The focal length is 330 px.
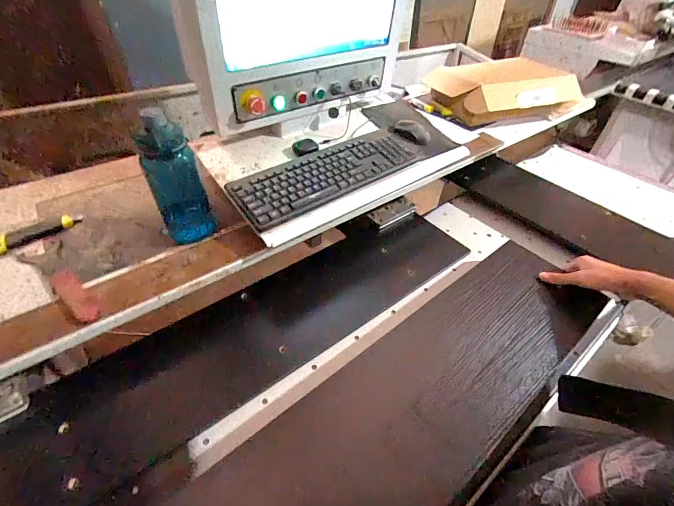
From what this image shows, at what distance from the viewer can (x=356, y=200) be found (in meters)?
0.710

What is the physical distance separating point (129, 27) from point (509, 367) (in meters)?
1.680

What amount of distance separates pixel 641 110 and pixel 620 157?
0.286m

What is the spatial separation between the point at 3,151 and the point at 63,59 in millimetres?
785

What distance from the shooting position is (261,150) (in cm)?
75.4

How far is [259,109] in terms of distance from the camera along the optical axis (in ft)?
2.281

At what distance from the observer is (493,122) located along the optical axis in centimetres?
104.3

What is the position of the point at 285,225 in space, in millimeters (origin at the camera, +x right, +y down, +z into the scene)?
(-96, -51, 626)

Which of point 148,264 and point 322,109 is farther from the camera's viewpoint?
point 322,109

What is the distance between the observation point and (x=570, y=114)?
114.2 cm

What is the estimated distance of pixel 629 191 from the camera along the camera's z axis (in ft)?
3.470

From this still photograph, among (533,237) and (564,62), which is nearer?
(533,237)

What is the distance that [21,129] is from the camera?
924 millimetres

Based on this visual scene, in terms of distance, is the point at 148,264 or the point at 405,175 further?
the point at 405,175

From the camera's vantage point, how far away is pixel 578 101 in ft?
3.613

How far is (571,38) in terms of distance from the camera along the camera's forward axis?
2.085 meters

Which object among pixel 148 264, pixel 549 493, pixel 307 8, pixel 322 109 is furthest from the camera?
pixel 307 8

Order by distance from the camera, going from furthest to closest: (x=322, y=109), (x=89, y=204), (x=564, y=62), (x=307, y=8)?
(x=564, y=62)
(x=307, y=8)
(x=322, y=109)
(x=89, y=204)

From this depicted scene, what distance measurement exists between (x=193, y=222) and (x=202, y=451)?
38.6cm

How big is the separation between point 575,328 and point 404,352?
0.981 ft

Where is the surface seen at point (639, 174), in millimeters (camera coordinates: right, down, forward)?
(1968, -508, 2168)

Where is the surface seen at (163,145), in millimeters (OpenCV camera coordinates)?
(-271, -167, 520)

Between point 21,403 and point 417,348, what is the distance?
621mm
